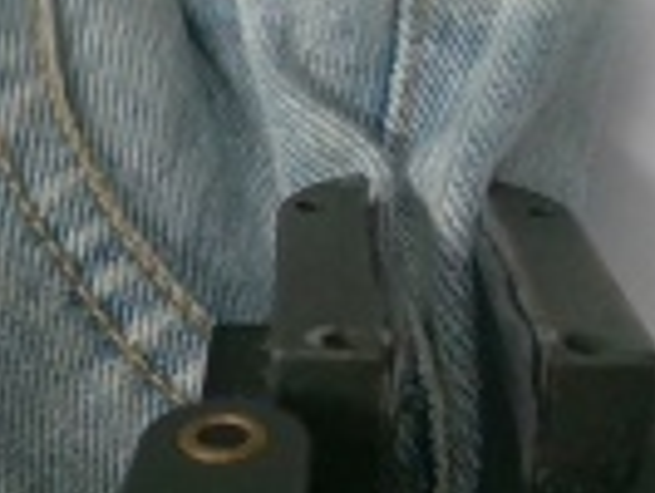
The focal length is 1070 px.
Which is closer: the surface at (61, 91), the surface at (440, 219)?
The surface at (440, 219)
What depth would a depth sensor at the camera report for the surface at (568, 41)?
11.1 cm
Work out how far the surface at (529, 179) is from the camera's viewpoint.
11.4 cm
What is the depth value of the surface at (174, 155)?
13.8 cm
